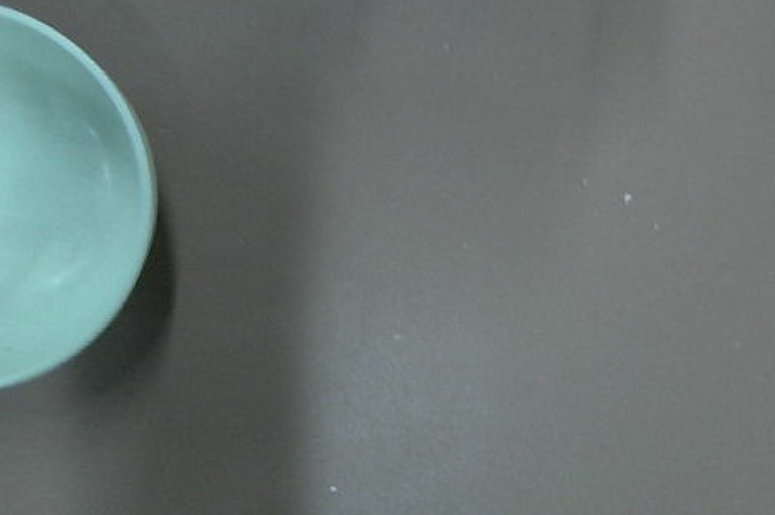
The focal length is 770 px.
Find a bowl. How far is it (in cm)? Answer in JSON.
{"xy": [22, 173], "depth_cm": 31.5}
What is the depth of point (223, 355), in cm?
32.8
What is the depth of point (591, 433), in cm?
33.6
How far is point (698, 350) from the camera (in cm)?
33.6
